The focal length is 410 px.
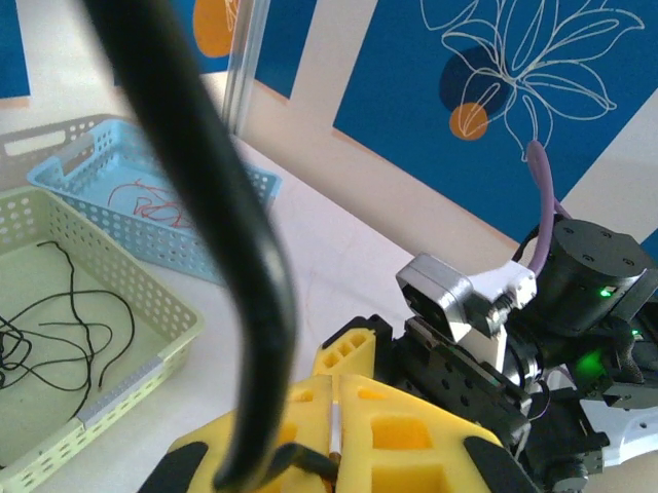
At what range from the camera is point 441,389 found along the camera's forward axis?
261mm

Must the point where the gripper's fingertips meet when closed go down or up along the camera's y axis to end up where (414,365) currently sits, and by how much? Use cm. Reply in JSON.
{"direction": "down", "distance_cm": 4.8}

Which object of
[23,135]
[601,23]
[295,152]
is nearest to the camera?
[601,23]

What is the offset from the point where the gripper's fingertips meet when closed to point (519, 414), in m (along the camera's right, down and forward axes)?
(0.102, 0.057, 0.125)

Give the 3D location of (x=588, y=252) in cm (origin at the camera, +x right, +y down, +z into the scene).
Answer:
(16.0, 0.4, 24.7)

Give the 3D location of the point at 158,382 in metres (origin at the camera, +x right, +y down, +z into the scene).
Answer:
(-0.185, 0.148, 0.436)

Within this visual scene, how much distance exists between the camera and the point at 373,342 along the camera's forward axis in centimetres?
28.1

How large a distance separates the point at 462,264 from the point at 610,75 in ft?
1.216

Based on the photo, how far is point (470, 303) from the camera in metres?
0.219

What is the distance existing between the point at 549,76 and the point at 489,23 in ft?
0.382

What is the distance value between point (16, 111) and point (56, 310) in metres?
0.293

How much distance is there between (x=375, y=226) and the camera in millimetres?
834

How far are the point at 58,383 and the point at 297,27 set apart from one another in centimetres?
68.4

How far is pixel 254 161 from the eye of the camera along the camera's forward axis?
846 millimetres

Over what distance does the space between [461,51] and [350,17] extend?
8.07 inches

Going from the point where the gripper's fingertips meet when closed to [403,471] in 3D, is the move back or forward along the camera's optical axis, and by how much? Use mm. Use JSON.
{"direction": "back", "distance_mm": 34}

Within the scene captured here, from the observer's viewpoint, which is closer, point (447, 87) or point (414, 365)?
point (414, 365)

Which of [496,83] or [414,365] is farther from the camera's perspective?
[496,83]

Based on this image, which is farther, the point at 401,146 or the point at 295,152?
the point at 295,152

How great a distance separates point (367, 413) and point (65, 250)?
57.0 centimetres

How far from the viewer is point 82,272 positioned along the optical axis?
1.681 feet

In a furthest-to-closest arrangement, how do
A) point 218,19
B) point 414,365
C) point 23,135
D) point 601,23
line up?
1. point 218,19
2. point 23,135
3. point 601,23
4. point 414,365

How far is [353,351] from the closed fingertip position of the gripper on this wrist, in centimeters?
18.6

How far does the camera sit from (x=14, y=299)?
18.04 inches

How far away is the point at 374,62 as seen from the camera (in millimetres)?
700

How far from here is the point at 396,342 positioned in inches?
11.66

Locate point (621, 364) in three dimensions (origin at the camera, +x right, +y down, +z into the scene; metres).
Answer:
(0.198, 0.080, 0.272)
